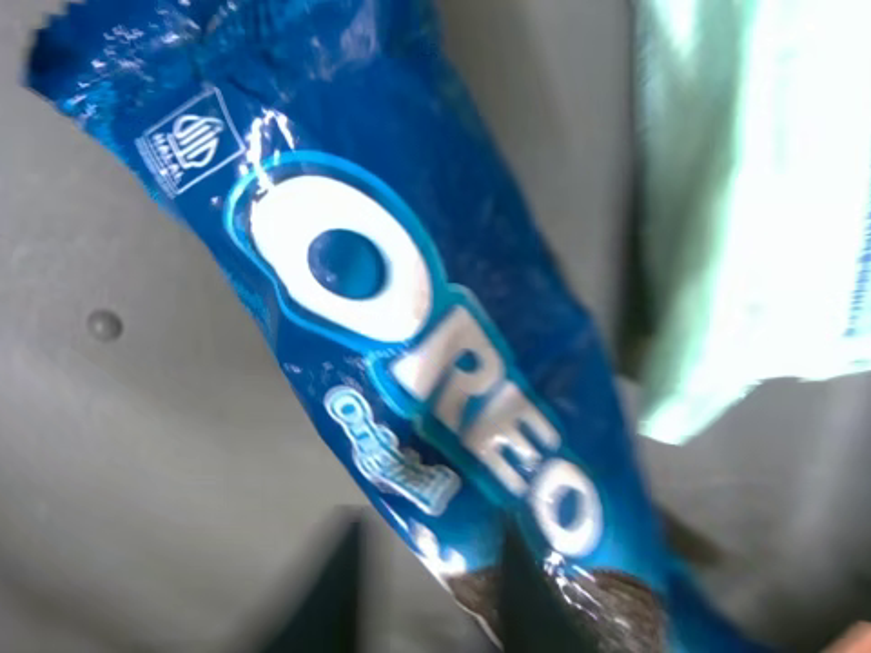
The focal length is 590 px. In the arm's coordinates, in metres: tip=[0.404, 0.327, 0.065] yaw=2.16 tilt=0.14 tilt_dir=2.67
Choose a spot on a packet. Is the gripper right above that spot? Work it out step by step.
Packet: pixel (280, 109)
Going straight down, the gripper lands at: (411, 515)
Gap right in the image ≈ -0.017 m
Gap up in the image ≈ 0.064 m
Image right, in the arm's axes = (cos(yaw), sin(yaw)) = (cos(2.16), sin(2.16)) = (-0.556, 0.831)
Image up, in the arm's axes = (-sin(yaw), cos(yaw)) = (-0.831, -0.556)
Move = gap right · image right + gap up · image up = -0.017 · (-0.556, 0.831) + 0.064 · (-0.831, -0.556) = (-0.044, -0.050) m
Target = tip + move = (0.404, 0.327) + (-0.044, -0.050) = (0.360, 0.277) m
Length of the move = √((-0.044)² + (-0.050)²) = 0.067 m
Lined up (within 0.02 m)? 0.067 ≥ 0.02, so no
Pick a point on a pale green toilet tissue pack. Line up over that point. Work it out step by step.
Pale green toilet tissue pack: pixel (821, 100)
Going straight down, the gripper lands at: (411, 515)
Gap right in the image ≈ 0.057 m
Gap up in the image ≈ 0.066 m
Image right, in the arm's axes = (cos(yaw), sin(yaw)) = (cos(2.16), sin(2.16)) = (-0.556, 0.831)
Image up, in the arm's axes = (-sin(yaw), cos(yaw)) = (-0.831, -0.556)
Move = gap right · image right + gap up · image up = 0.057 · (-0.556, 0.831) + 0.066 · (-0.831, -0.556) = (-0.087, 0.011) m
Target = tip + move = (0.404, 0.327) + (-0.087, 0.011) = (0.317, 0.338) m
Length of the move = √((-0.087)² + 0.011²) = 0.088 m
Lined up already (within 0.02 m)? 0.088 ≥ 0.02, so no
